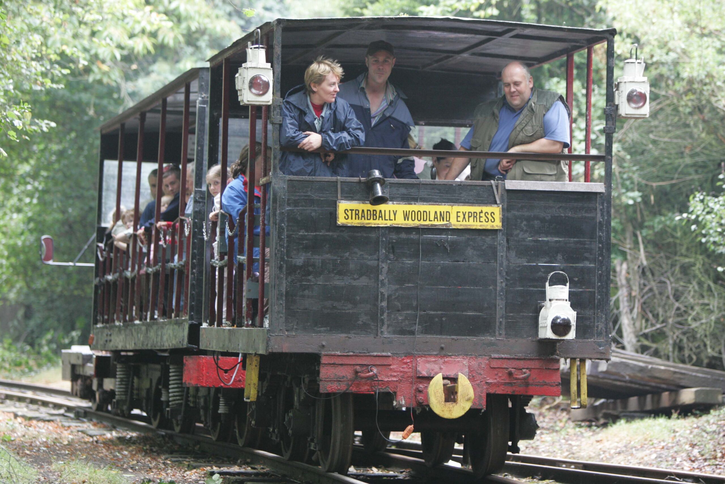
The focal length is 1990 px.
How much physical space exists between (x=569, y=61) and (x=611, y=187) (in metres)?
2.57

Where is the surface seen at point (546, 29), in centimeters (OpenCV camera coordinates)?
(126, -145, 1358)

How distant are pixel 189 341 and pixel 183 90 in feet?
10.3

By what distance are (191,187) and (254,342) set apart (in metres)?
8.42

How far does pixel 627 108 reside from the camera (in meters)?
12.8

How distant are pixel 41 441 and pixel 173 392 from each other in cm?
167

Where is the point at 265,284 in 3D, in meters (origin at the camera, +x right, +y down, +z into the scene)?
(-0.64, 0.28, 13.17)

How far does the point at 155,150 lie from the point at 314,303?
1246 centimetres

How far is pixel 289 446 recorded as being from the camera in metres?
16.0

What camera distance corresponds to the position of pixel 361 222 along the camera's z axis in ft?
41.0

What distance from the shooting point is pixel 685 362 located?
29.6 metres

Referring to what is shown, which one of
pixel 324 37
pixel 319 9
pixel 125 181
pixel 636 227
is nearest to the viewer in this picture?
pixel 324 37

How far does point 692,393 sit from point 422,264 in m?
10.2

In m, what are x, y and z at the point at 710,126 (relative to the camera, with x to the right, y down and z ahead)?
(5.15, -1.70, 29.48)

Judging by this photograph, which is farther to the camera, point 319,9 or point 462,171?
point 319,9

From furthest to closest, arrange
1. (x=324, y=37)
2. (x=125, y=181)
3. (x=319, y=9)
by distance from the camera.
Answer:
(x=319, y=9) > (x=125, y=181) > (x=324, y=37)

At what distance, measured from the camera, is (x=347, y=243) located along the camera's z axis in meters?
12.5

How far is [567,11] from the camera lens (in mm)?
35312

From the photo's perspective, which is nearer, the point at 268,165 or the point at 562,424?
the point at 268,165

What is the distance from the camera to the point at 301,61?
16.7 m

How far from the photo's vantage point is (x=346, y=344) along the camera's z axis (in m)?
12.4

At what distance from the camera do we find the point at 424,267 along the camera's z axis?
41.4ft
